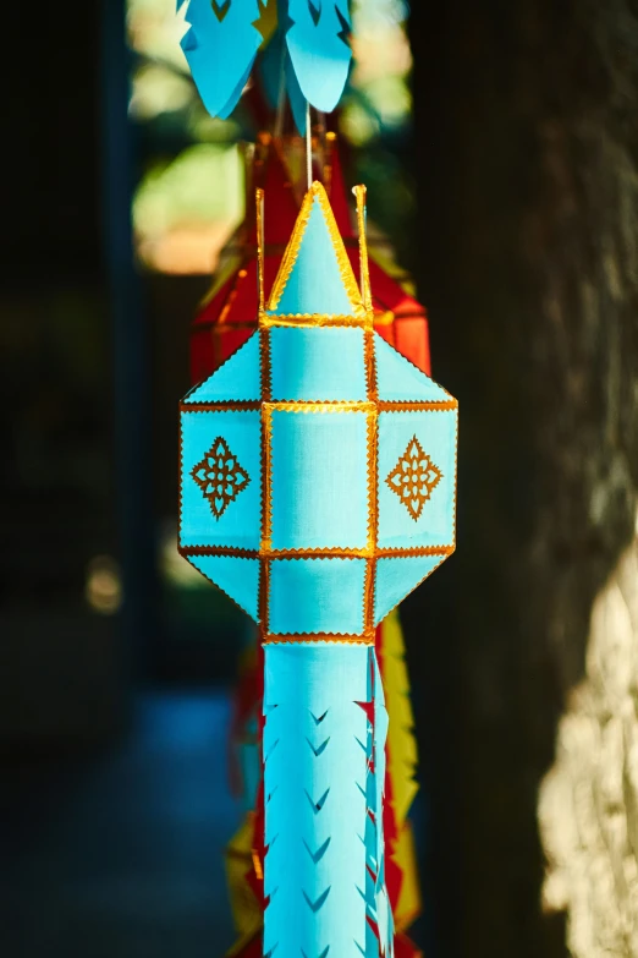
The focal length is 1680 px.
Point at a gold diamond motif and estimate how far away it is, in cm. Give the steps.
Location: (414, 479)
Opposite edges: (414, 436), (414, 521)
Size in pixels = 521 - 436 = 85 px
Real size ~ 5.7 cm
Depth = focal length * real size / size in pixels = 1680 * 5.7 / 85 = 112.7 cm
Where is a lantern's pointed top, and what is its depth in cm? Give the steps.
Location: (315, 268)
Opposite edges: (314, 182), (318, 318)
Size in pixels = sqrt((318 - 314)**2 + (318 - 182)**2) = 136 px
Real size ~ 8.8 cm
Depth = focal length * real size / size in pixels = 1680 * 8.8 / 136 = 108.7 cm
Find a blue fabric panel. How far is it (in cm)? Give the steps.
Location: (319, 480)
Opposite edges: (318, 412), (319, 546)
Size in pixels = sqrt((319 - 318)**2 + (546 - 412)**2) = 134 px
Real size ~ 8.6 cm
Depth = focal length * real size / size in pixels = 1680 * 8.6 / 134 = 107.8 cm
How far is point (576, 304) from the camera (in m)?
1.613
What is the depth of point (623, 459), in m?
1.514
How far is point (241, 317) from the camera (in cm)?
125.0
